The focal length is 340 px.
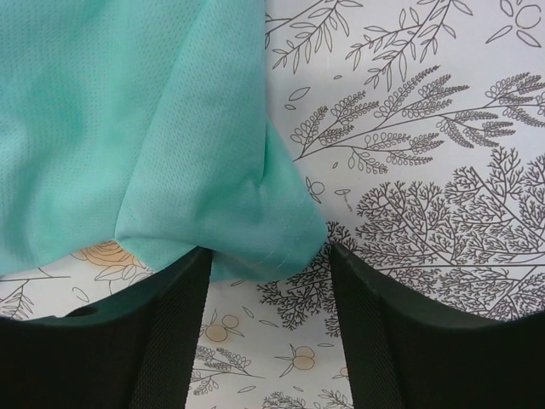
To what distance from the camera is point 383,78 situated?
0.129 metres

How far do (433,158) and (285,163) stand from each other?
0.198ft

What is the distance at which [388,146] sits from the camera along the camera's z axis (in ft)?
0.446

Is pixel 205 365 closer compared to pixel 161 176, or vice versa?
pixel 161 176

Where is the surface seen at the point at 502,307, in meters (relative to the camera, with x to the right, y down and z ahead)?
(0.106, 0.045, 0.152)

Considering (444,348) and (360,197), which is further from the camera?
(360,197)

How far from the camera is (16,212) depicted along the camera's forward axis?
133 mm

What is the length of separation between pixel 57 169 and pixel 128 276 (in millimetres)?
63

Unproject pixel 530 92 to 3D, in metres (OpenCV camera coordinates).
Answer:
(0.097, -0.044, 0.125)

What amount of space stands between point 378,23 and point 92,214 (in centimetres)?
13.3

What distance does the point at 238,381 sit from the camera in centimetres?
18.0

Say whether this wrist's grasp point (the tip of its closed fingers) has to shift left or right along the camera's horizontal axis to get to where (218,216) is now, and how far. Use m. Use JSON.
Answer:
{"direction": "left", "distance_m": 0.019}

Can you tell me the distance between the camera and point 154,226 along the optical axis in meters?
0.125

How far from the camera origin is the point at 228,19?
108 millimetres

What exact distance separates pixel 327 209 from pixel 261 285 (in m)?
0.049

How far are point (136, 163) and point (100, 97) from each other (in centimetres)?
3.0

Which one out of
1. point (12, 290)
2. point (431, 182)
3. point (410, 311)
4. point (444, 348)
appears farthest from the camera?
point (12, 290)

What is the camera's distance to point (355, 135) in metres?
0.136

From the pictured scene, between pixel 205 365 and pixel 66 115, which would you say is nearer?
pixel 66 115

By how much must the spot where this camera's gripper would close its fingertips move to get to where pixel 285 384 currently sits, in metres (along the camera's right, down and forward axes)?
(0.008, 0.075, 0.029)

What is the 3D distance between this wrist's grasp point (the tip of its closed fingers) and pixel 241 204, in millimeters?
31

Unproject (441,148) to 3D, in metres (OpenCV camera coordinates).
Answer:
(0.068, -0.024, 0.134)

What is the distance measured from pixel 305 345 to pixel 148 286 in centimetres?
10.2

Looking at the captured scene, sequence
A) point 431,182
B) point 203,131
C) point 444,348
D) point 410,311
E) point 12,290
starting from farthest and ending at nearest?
1. point 12,290
2. point 431,182
3. point 203,131
4. point 410,311
5. point 444,348

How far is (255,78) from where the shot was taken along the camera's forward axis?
0.116 m

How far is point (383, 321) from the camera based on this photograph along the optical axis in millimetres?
77

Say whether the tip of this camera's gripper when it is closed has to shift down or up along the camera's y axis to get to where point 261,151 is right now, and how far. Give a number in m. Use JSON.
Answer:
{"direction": "up", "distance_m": 0.041}
